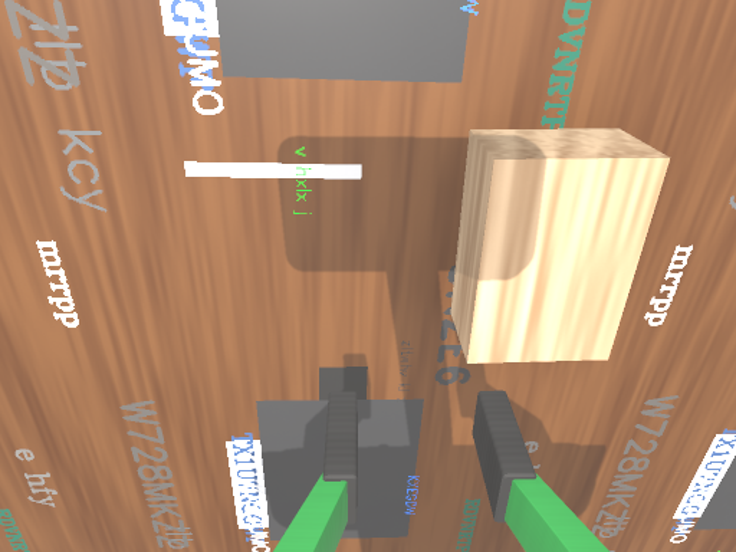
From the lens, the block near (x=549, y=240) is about 140mm away.
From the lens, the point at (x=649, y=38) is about 141mm away.
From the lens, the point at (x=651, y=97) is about 149mm away.
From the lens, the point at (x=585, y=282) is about 147mm away.
